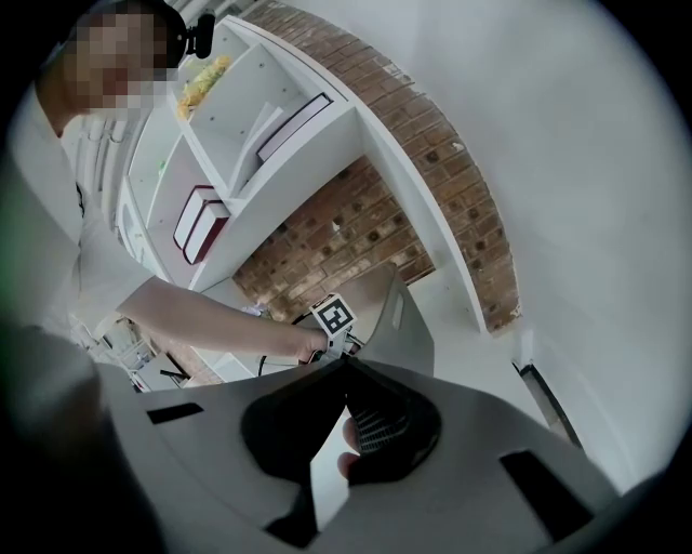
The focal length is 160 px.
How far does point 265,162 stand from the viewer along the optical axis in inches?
9.38

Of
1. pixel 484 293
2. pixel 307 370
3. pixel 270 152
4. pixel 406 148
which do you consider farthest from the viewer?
pixel 484 293

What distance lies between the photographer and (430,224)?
10.77 inches

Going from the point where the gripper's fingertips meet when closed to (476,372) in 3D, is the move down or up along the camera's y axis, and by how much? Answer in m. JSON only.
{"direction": "down", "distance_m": 0.127}

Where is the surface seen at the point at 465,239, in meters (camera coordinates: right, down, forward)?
(0.421, -0.138, 0.497)

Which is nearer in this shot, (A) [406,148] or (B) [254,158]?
(B) [254,158]

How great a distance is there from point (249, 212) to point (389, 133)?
0.994 ft

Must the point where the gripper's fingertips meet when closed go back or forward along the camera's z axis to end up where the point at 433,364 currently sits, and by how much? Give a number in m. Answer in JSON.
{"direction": "forward", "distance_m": 0.196}

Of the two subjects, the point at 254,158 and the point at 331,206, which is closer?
the point at 254,158

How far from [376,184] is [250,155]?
384mm

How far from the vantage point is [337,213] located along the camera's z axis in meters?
0.541

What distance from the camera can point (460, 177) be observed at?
0.425m

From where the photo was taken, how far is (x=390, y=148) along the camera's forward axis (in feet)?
0.672

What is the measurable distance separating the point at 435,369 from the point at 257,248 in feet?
2.418

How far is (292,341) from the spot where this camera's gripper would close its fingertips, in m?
0.212

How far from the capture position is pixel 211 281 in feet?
1.584

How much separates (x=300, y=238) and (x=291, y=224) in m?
0.062

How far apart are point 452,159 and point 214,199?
2.203ft

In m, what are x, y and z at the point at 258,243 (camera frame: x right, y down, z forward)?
(-0.316, -0.125, 0.545)

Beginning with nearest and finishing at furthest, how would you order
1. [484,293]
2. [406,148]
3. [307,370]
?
[307,370] < [406,148] < [484,293]

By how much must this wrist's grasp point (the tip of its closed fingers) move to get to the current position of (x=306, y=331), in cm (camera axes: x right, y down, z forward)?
(-7.1, 5.0, 19.9)

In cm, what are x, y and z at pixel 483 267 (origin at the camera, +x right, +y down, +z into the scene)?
(52.7, -4.2, 52.0)

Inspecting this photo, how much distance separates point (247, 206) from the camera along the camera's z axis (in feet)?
0.907

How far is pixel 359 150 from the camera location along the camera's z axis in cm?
36.9

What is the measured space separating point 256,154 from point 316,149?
0.362 feet

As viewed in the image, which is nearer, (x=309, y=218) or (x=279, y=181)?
(x=279, y=181)

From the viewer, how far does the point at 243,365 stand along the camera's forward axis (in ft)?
1.588
